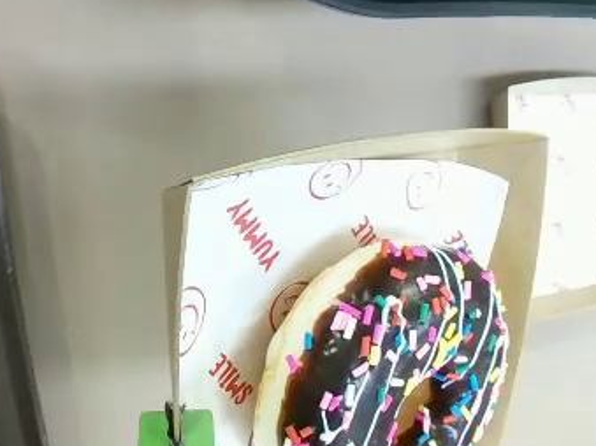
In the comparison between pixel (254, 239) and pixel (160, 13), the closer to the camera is pixel (254, 239).
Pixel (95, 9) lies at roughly 31 centimeters from the camera.
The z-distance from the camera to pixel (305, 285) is 16 centimeters.
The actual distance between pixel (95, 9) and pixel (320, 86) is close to 13 centimeters.
